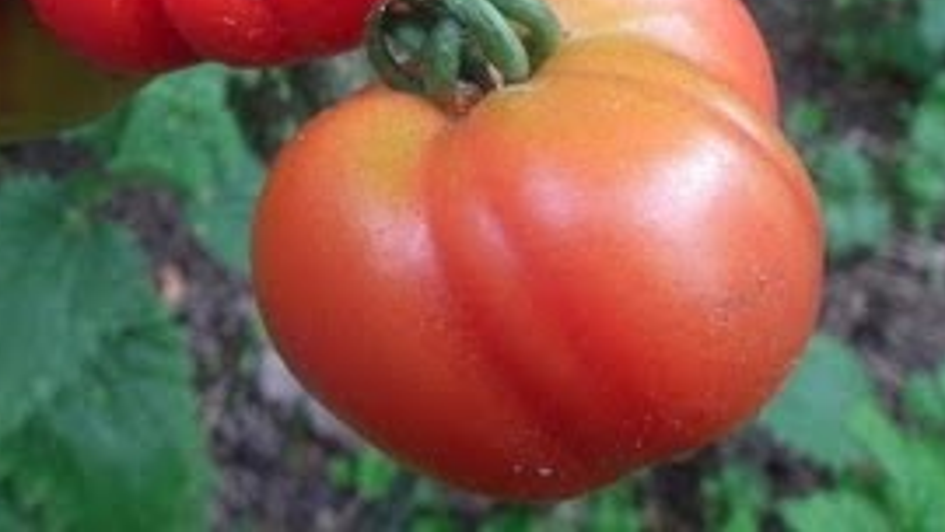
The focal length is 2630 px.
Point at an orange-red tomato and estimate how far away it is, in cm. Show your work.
Position in the image: (554, 239)
Edges: (330, 407), (764, 64)
Size in pixels = sqrt((764 - 330)^2 + (407 - 64)^2) = 553 px
Physical size: about 8.4 cm
Distance = focal length * physical size / size in pixels = 2630 * 8.4 / 553 = 39.9 cm
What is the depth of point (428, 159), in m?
0.405
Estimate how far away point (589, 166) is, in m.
0.390
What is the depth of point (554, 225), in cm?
39.0
